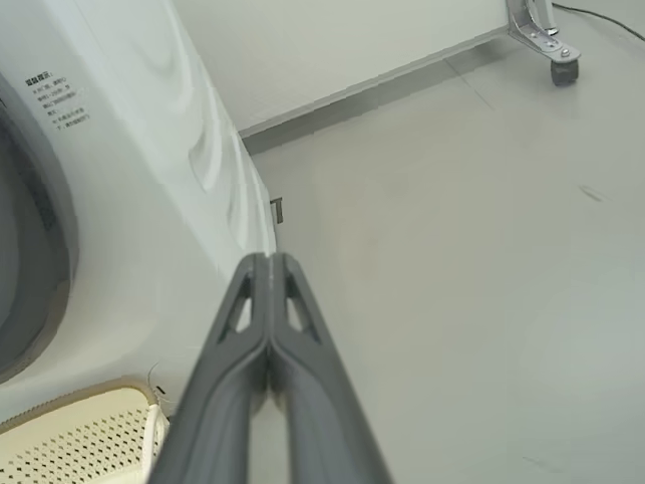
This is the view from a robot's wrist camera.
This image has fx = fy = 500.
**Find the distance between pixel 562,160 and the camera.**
74.8 cm

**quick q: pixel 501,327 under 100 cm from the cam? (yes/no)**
Yes

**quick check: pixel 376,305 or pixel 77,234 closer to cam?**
Pixel 77,234

